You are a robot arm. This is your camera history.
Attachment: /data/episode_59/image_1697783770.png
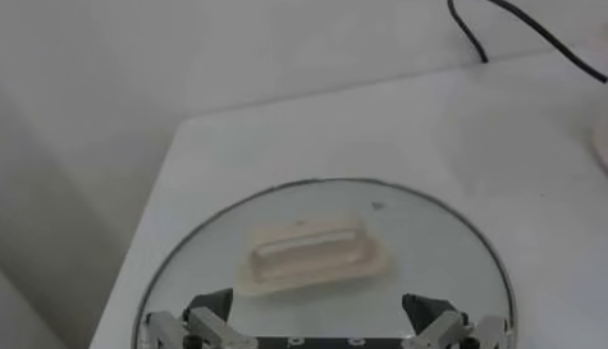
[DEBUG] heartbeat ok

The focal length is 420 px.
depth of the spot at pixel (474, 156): 0.433m.
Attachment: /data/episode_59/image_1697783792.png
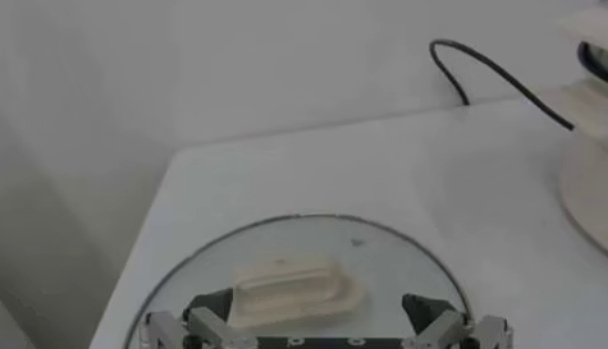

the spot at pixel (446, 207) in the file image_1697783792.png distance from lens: 0.444m.
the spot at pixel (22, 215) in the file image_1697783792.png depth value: 0.690m.
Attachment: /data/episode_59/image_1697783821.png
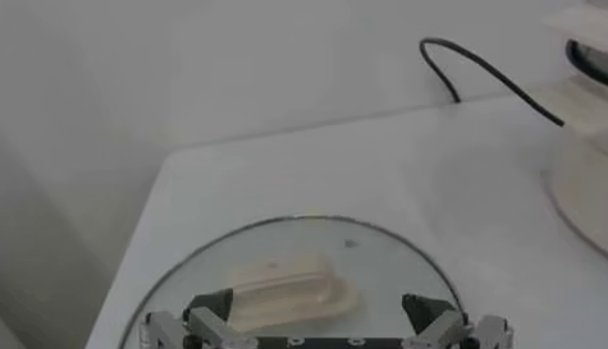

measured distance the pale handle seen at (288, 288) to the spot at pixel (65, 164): 0.500m.
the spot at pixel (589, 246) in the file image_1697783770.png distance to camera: 0.314m.
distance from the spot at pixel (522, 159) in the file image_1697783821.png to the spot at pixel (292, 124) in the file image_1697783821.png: 0.316m.
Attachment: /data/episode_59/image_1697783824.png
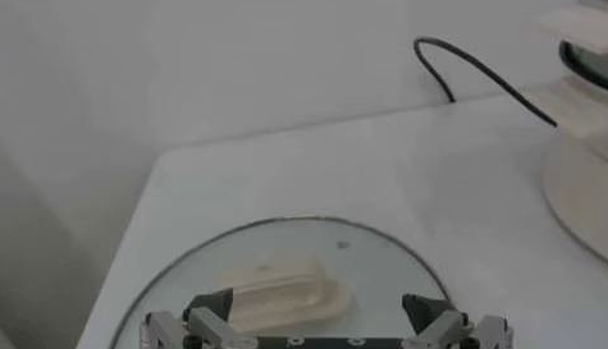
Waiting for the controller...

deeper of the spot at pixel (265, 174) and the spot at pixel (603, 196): The spot at pixel (265, 174).
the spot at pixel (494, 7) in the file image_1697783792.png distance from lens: 0.584m.
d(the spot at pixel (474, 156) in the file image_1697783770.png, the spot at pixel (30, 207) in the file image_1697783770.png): 0.685m.
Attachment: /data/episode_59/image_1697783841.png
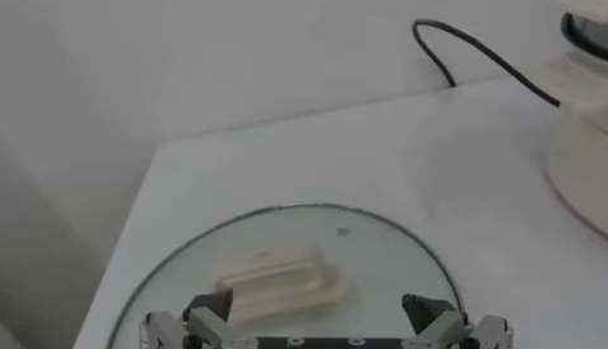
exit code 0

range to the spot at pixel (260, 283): 0.296m.
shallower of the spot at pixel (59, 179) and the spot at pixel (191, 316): The spot at pixel (191, 316).
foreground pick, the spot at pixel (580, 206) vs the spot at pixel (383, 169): The spot at pixel (580, 206).
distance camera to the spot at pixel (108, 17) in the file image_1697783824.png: 0.543m.
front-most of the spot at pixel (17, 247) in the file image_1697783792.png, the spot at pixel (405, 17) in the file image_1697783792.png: The spot at pixel (405, 17) in the file image_1697783792.png.
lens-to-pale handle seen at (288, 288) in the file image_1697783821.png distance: 0.304m.
